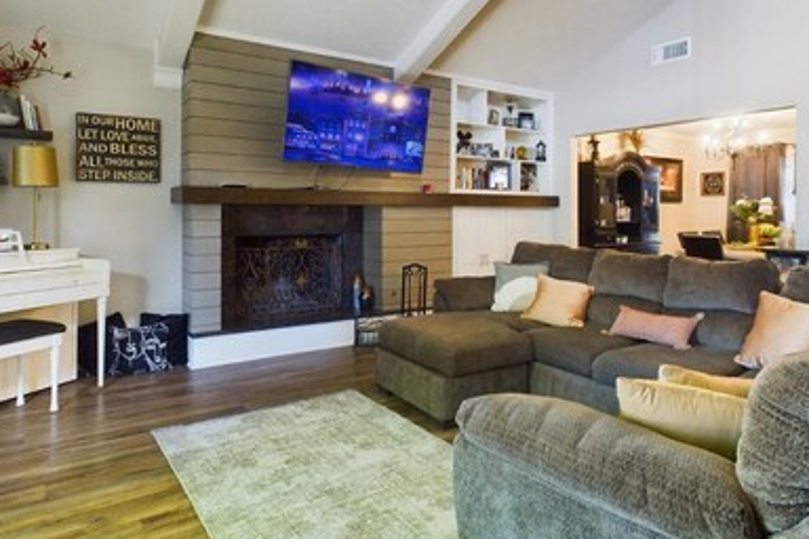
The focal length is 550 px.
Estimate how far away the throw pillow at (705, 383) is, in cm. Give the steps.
Endpoints: (657, 373), (751, 388)
True span ≈ 27.2 cm
Span in the image = sqrt((751 - 657)^2 + (388 - 373)^2) = 95 px
Depth = focal length * true span / span in the image = 550 * 27.2 / 95 = 157.5 cm
